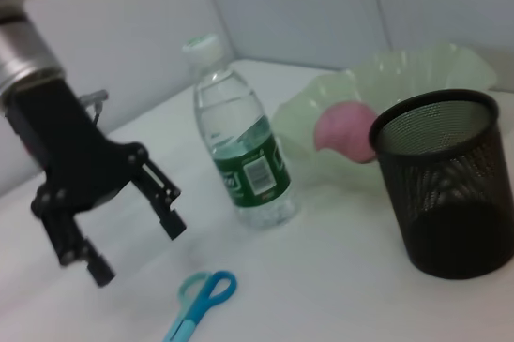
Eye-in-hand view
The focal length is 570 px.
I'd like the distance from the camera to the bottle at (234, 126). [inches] Roughly 18.6 in.
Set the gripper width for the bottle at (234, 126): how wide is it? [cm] I'd estimate 5.6 cm.
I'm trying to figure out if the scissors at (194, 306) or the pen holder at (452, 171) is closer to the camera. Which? The closer one is the pen holder.
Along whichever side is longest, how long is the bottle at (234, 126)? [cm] Best guess, 18.0 cm.
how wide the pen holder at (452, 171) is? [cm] I'd put it at 7.4 cm.
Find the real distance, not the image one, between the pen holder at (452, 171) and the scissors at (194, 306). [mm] About 229 mm, straight-line.
